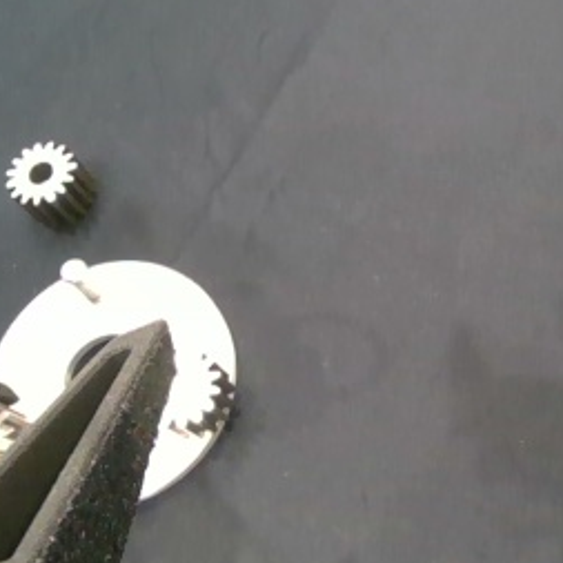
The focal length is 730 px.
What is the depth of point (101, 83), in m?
0.467
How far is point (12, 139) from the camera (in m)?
0.461
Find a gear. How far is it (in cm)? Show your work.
Location: (47, 176)
Opposite edges: (20, 153), (84, 218)
Span in pixels = sqrt((84 - 20)^2 + (218 - 153)^2) = 91 px
True span: about 5.1 cm
Distance from the camera = focal length * true span / span in pixels = 730 * 5.1 / 91 = 40.9 cm
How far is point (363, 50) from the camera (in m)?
0.452
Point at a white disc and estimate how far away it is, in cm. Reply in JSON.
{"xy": [112, 297], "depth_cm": 40.6}
